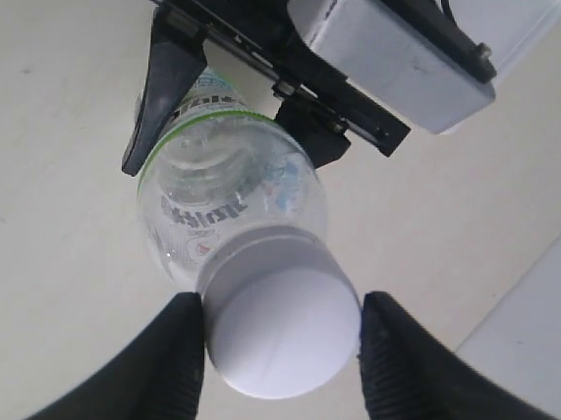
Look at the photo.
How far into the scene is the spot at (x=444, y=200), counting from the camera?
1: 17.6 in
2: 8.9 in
1

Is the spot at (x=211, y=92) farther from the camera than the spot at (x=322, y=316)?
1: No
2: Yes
2

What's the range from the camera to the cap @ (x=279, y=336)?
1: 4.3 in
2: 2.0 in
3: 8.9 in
1

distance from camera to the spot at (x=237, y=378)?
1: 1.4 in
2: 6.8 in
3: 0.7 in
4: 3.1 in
4

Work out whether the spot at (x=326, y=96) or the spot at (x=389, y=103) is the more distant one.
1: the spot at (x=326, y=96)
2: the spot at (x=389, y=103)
1

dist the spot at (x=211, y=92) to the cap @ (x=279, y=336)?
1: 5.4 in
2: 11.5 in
1

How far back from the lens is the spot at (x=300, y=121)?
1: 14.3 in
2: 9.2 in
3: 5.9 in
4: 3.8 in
2

